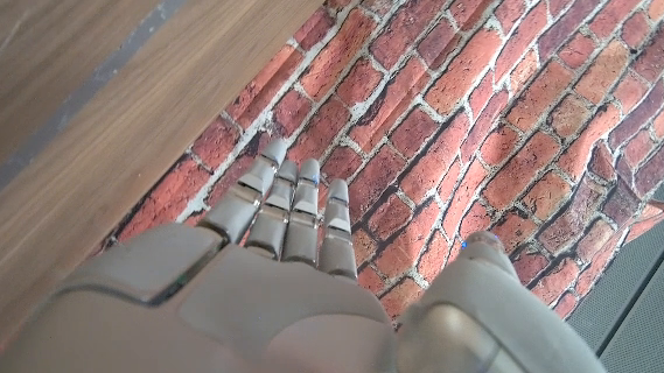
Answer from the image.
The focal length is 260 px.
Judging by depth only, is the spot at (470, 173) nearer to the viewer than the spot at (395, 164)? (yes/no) No.
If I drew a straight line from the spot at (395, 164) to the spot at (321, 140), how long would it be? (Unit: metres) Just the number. 0.153
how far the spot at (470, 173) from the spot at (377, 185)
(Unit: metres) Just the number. 0.239
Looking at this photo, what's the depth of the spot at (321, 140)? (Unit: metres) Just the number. 0.532
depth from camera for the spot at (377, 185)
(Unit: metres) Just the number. 0.523
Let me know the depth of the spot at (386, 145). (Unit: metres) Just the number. 0.519
